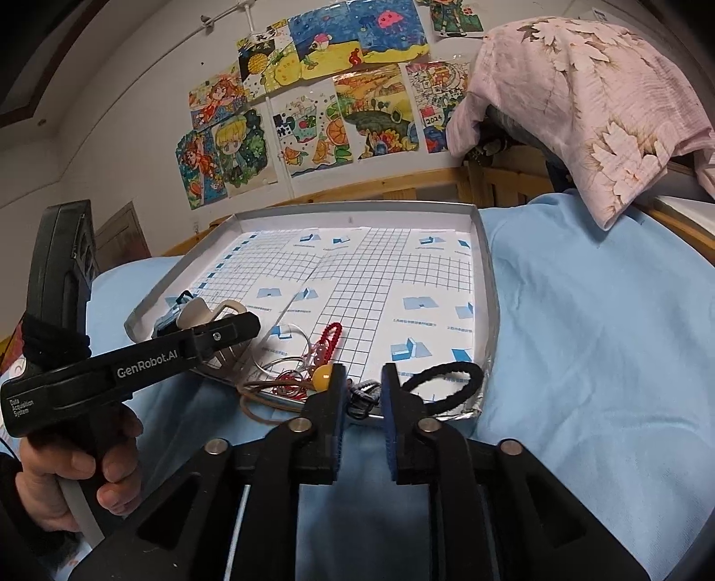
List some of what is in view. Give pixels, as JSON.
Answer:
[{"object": "brown elastic band", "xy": [264, 402]}, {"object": "black hair tie", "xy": [447, 385]}]

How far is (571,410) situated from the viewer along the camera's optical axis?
90 mm

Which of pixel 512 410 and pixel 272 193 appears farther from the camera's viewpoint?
pixel 272 193

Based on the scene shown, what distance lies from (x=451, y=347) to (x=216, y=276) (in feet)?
0.911

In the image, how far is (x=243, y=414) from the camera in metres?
0.164

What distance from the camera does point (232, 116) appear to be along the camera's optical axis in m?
0.873

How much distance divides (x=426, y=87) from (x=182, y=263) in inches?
38.54

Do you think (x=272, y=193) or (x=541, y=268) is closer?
(x=541, y=268)

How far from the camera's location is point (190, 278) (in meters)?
0.315

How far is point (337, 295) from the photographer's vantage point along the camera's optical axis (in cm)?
23.7

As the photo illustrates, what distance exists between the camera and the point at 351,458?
12.7 centimetres

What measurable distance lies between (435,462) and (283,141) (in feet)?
3.737

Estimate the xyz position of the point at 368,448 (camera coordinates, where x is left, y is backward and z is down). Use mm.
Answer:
(-5, -131, 78)

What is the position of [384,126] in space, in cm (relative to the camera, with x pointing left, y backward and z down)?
(-8.9, -86.0, -64.0)

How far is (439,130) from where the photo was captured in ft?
2.748

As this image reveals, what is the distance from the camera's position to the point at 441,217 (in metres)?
0.296

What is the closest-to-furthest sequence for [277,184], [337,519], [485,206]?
[337,519] < [485,206] < [277,184]

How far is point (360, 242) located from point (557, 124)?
0.300m
